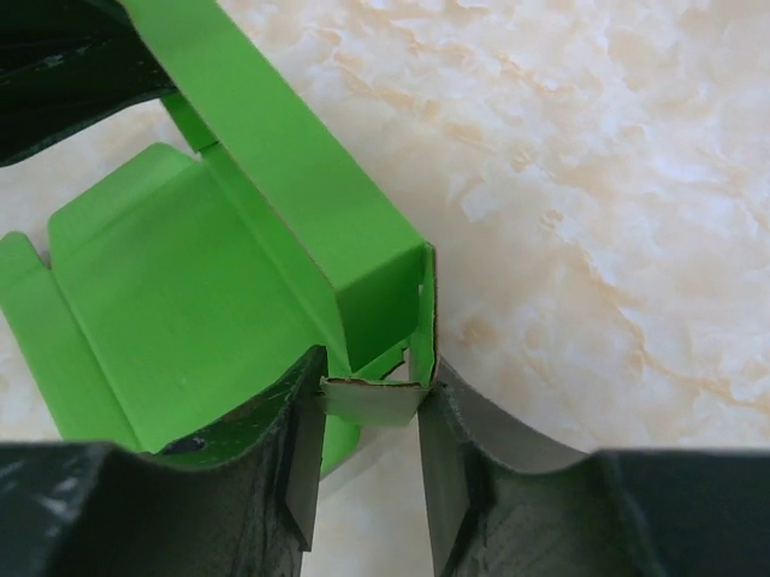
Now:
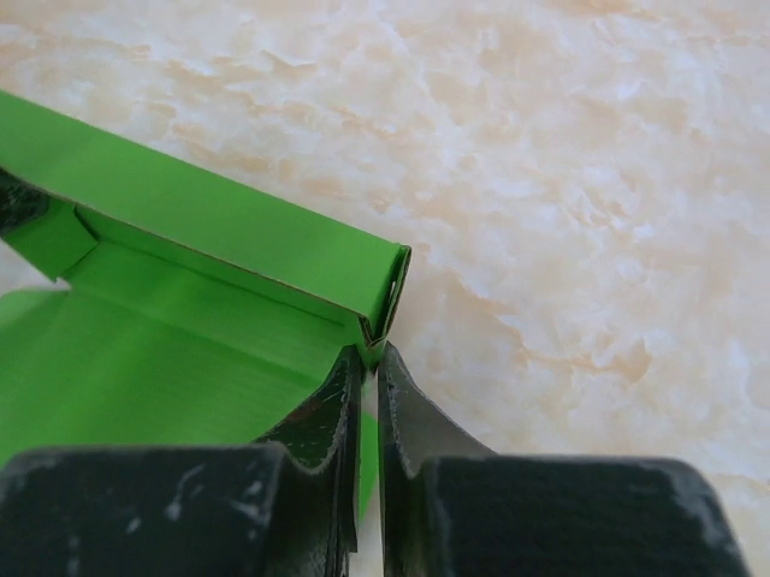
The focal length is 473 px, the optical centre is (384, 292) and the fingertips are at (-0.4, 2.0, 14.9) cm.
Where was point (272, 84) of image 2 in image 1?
[437, 24]
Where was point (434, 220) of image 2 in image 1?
[575, 189]
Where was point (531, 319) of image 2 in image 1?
[662, 321]
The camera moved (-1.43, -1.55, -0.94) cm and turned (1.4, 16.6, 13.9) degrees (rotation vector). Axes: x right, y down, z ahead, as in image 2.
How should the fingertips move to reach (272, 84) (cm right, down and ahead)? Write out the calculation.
Match in image 1: (437, 24)
Lens distortion: small
Corrected for the turn = (437, 24) rotated by (-1.4, -16.6, -13.9) degrees = (234, 43)
Disparity in y = 43 - 84 = -41 px
Pixels from centre = 43 - 292 = -249 px
Depth = (focal length * move down - pixels from centre * move ahead) / disparity = (473 * (-1.55) - (-249) * (-0.94)) / (-41) = (-733.15 - 234.06) / (-41) = -967.21 / (-41) = 23.6 cm
Right of the camera ≈ -5.7 cm
Down from the camera ≈ -10.5 cm
Offset = (right, down, depth) - fingertips = (-5.7, -10.5, 23.6) - (-0.4, 2.0, 14.9) = (-5.3, -12.5, 8.7) cm
Between the fingers? no
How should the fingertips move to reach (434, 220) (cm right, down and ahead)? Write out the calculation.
Match in image 1: (575, 189)
Lens distortion: small
Corrected for the turn = (575, 189) rotated by (-1.4, -16.6, -13.9) degrees = (403, 183)
Disparity in y = 183 - 220 = -37 px
Pixels from centre = 183 - 292 = -109 px
Depth = (focal length * move down - pixels from centre * move ahead) / disparity = (473 * (-1.55) - (-109) * (-0.94)) / (-37) = (-733.15 - 102.46) / (-37) = -835.61 / (-37) = 22.6 cm
Right of the camera = (x - centre x) * depth / focal length = (434 - 384) * 22.6 / 473 = 2.4 cm
Down from the camera = (y - centre y) * depth / focal length = (220 - 292) * 22.6 / 473 = -3.4 cm
Offset = (right, down, depth) - fingertips = (2.4, -3.4, 22.6) - (-0.4, 2.0, 14.9) = (2.8, -5.4, 7.7) cm
Between the fingers? no
